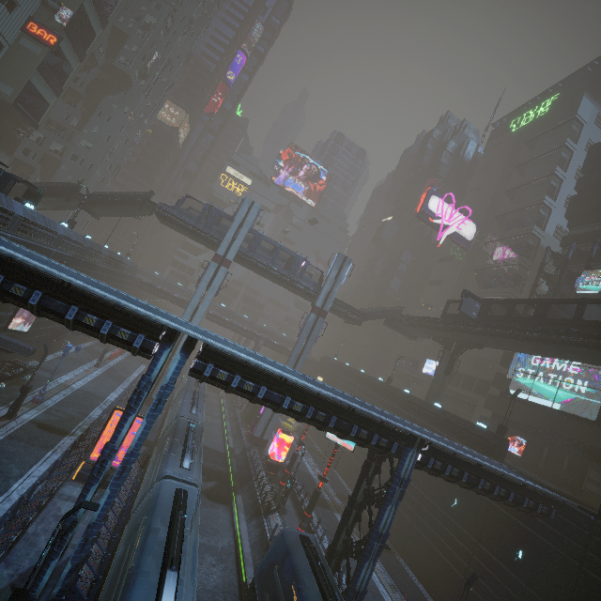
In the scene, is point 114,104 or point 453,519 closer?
point 453,519

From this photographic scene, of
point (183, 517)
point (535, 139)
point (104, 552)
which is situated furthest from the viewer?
point (535, 139)

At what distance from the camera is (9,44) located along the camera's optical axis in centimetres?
3441

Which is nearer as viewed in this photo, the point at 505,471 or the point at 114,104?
the point at 505,471

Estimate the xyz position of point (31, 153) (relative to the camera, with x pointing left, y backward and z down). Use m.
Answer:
(44.26, -49.44, -24.18)

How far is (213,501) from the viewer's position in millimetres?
25016

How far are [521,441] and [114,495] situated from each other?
39337 millimetres

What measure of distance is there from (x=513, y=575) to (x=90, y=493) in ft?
87.8

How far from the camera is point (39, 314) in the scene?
12266mm

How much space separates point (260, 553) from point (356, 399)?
43.7 feet

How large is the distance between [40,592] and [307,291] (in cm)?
3365

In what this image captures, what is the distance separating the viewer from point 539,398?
33.6m

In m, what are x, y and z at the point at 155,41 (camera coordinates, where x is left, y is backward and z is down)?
(25.65, -53.12, -45.74)

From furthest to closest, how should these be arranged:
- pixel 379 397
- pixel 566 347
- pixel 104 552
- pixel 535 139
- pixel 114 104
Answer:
pixel 535 139, pixel 114 104, pixel 379 397, pixel 566 347, pixel 104 552

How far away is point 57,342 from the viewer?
36.1m

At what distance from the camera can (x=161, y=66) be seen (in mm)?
55312

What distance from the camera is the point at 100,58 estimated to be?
51.1 m

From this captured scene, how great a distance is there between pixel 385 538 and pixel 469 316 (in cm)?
2492

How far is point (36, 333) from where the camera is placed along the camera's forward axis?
2959 cm

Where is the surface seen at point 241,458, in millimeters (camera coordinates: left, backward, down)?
(6604, -33812, 17804)

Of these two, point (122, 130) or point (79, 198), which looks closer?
point (79, 198)

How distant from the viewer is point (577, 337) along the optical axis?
2436cm

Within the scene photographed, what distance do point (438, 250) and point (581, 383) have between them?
5242cm
